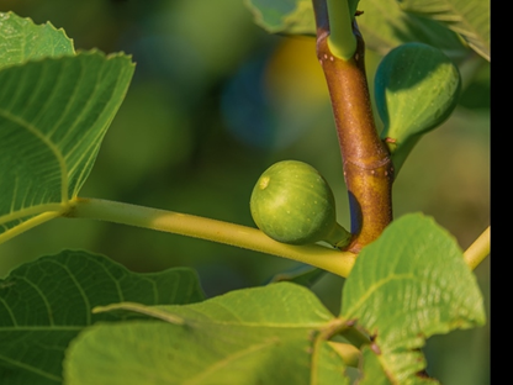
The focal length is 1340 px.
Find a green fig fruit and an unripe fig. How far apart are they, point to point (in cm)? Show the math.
Green fig fruit: at (296, 205), depth ≈ 39.6 cm
Unripe fig: at (413, 95), depth ≈ 43.8 cm
Offset across the image ≈ 5.5 cm
Depth offset = 43.8 - 39.6 = 4.2 cm
Total distance = √(offset across the image² + depth offset²) = √(5.5² + 4.2²) = 6.9 cm
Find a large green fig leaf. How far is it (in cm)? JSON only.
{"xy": [12, 154], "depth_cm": 37.0}
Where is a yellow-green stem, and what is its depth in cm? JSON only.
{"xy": [211, 232], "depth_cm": 40.2}
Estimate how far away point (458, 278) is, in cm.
33.8
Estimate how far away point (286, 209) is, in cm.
39.5
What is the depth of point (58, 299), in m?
0.420
